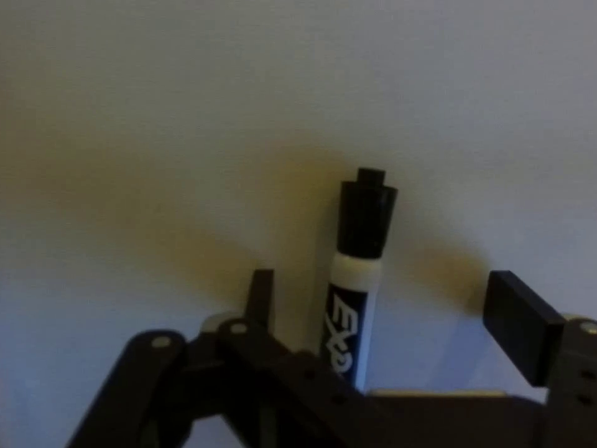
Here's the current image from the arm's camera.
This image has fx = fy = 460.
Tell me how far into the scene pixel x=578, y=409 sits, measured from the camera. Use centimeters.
8.2 centimeters
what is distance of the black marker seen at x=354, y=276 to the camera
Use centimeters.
14.6 centimeters
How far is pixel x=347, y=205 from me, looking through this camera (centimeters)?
14.6 centimeters
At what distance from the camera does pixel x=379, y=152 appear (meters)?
0.154 meters
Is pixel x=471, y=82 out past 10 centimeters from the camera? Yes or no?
yes
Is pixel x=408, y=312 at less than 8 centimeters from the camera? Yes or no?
no
